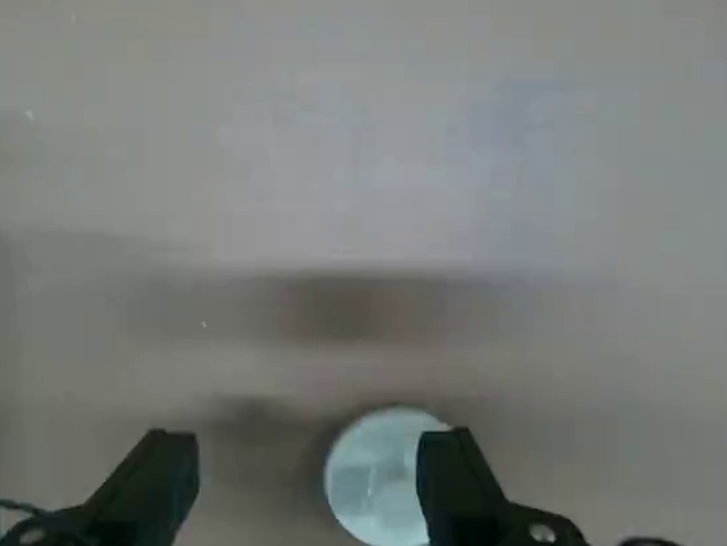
Operator: what depth is the lid at column 376, row 478 at
In inches, please.
Robot: 8.6 in
Operator: What depth does the camera see the spot at pixel column 43, row 158 at in inches?
Robot: 8.3 in
Operator: Camera-to-spot at pixel column 528, row 76 range in inches?
Robot: 8.2 in
Operator: Tell me how far it is between the spot at pixel column 43, row 158 and the lid at column 376, row 478. In inches, please.
Robot: 7.7 in
Operator: What's the depth of the spot at pixel column 80, row 485 in this frame in inches?
Robot: 8.8 in
Operator: Estimate how far from the lens the spot at pixel column 699, row 258 is. In inches, please.
Robot: 8.5 in
Operator: how far is it the spot at pixel column 242, row 307 to the spot at pixel column 80, row 485
In inches, please.
Robot: 4.3 in
